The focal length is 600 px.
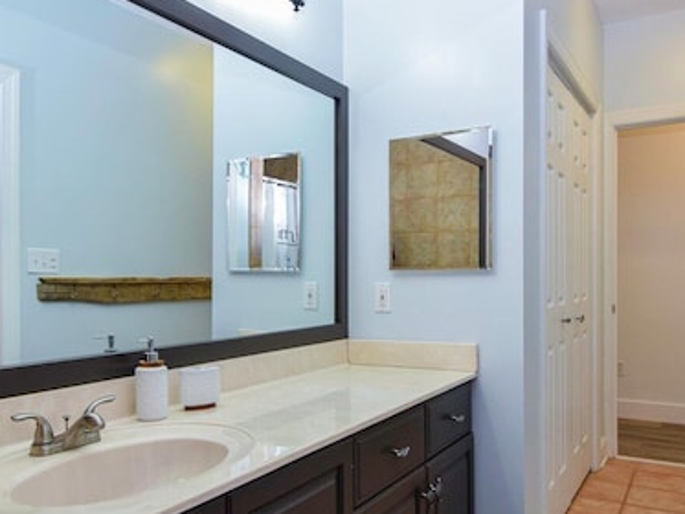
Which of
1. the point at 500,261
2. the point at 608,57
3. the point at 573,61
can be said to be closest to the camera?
the point at 500,261

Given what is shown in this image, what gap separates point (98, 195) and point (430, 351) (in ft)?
4.14

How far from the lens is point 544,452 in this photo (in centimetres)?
234

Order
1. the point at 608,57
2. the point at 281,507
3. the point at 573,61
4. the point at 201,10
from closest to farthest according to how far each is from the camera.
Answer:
the point at 281,507
the point at 201,10
the point at 573,61
the point at 608,57

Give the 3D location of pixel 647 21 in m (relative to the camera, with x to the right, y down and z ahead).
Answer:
(1.79, -1.38, 3.73)

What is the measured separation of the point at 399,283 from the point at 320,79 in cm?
82

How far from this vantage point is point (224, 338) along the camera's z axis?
6.03ft

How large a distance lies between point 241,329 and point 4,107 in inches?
36.7

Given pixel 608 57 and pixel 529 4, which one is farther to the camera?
pixel 608 57

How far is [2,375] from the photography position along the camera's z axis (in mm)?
1209

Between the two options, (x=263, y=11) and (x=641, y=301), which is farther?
(x=641, y=301)

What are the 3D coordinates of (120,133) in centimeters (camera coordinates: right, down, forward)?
(-59, -33, 162)

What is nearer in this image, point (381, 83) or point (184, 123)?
point (184, 123)

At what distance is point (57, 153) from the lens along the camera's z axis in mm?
1442

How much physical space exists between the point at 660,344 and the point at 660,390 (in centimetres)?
35

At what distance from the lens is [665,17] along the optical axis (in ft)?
12.1

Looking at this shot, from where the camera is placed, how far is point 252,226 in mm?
2089

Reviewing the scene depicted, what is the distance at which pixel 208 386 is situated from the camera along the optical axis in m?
1.58

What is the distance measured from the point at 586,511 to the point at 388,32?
2.33 meters

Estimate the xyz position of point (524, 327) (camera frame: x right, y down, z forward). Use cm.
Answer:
(61, 24, 207)

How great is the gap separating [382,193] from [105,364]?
1.28 meters

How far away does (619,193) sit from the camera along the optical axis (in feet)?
15.7

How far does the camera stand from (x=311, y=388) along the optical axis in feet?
6.15
